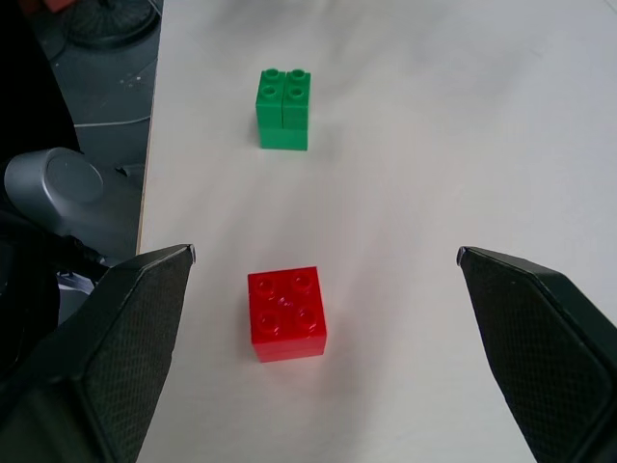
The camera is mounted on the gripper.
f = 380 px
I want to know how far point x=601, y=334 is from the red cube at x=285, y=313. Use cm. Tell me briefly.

Estimated: 11 cm.

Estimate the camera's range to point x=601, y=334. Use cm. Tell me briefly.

6 cm.

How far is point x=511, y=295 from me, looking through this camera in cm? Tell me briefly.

Around 8 cm.

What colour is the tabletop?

The tabletop is white.

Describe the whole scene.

A red block and a green block, both with studs on top, stand apart on a pale table. Two dark gripper fingers reach in from the left and right edges of the view. Beyond the table's left edge there is a darker area with a grey rounded object and some cables.

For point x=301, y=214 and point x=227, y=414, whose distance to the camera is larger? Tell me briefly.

Point x=301, y=214, by depth.

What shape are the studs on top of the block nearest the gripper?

Round

